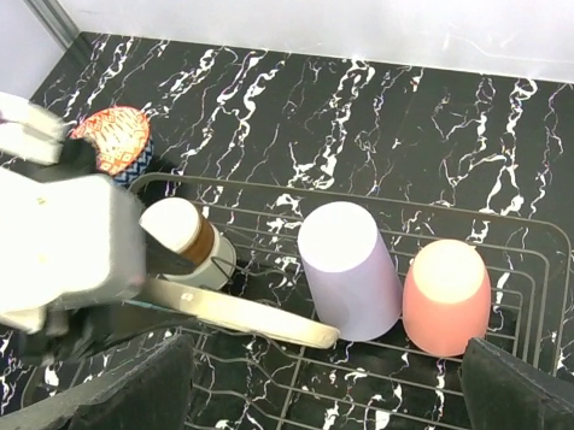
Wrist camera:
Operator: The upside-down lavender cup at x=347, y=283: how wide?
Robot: 0.068 m
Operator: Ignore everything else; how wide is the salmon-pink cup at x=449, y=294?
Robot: 0.067 m
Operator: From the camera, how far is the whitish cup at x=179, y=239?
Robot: 0.432 m
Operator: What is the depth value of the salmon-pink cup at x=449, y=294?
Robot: 0.339 m
